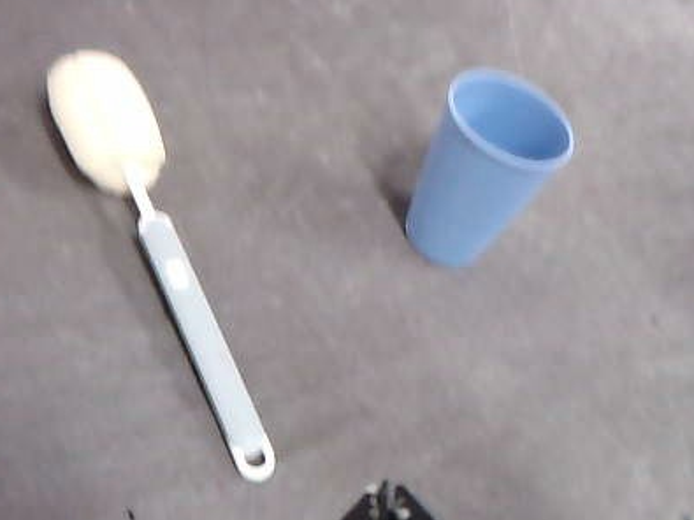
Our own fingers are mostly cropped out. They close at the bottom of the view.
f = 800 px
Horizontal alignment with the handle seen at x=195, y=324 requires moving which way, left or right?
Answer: left
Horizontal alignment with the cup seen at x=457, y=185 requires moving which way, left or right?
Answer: right
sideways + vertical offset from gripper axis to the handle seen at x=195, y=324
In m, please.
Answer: left: 0.101 m; down: 0.061 m
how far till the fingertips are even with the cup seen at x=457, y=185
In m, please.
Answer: ~0.357 m
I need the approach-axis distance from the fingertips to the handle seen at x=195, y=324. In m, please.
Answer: ~0.283 m
